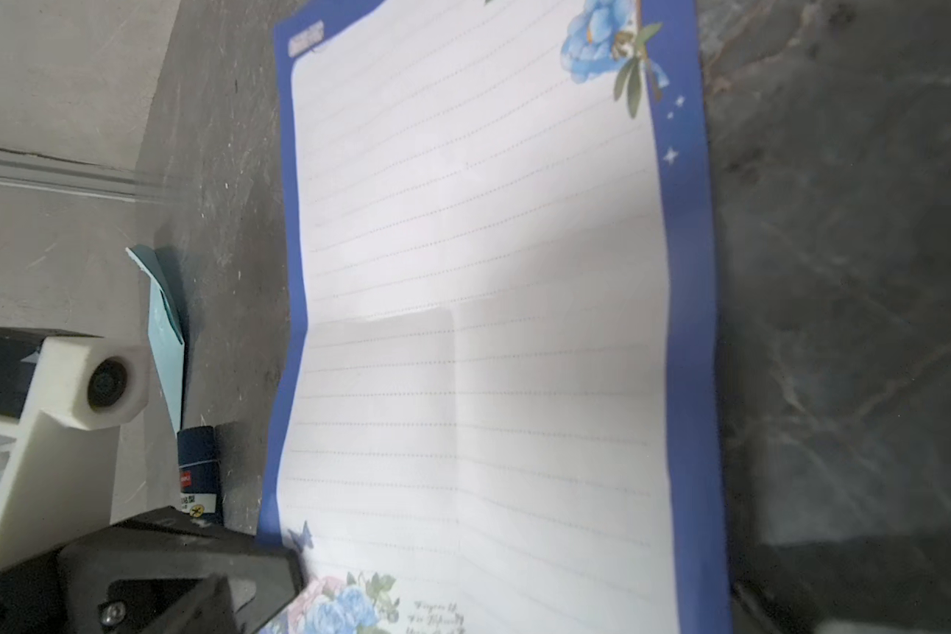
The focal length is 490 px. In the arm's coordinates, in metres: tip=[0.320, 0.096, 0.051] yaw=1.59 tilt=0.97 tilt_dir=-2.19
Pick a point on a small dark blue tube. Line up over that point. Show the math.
Small dark blue tube: pixel (197, 463)
Going straight down, the gripper lands at: (593, 545)
Gap right in the picture ≈ -0.348 m
Gap up in the picture ≈ -0.036 m (measured in the arm's xy plane; from this camera angle, the point appears above the landing spot)
Picture right, in the arm's axes = (cos(yaw), sin(yaw)) = (cos(1.59), sin(1.59)) = (-0.019, 1.000)
Picture up, in the arm's axes = (-sin(yaw), cos(yaw)) = (-1.000, -0.019)
Move = gap right × picture right + gap up × picture up = -0.348 × (-0.019, 1.000) + (-0.036) × (-1.000, -0.019) = (0.043, -0.347) m
Goal = tip + move = (0.320, 0.096) + (0.043, -0.347) = (0.363, -0.251) m
Distance to move = √(0.043² + (-0.347)²) = 0.350 m
Lined up already (within 0.02 m)? 0.350 ≥ 0.02, so no
